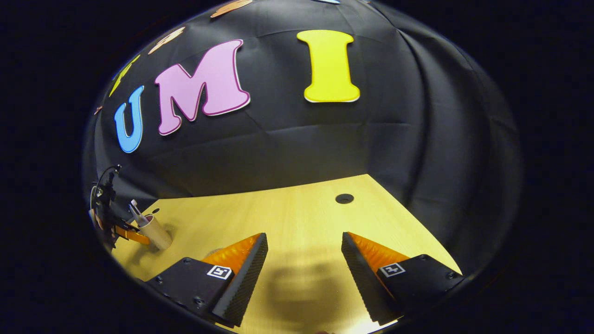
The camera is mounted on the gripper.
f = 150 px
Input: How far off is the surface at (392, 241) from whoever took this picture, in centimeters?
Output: 21.9 cm.
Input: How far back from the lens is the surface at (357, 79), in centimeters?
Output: 33.5 cm.
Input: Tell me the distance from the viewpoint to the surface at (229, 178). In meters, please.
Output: 0.495 m.
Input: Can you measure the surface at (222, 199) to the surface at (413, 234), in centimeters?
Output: 61.1 cm.
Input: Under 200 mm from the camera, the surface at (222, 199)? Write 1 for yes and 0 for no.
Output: 0
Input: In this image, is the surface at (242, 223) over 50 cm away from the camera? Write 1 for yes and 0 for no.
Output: 0
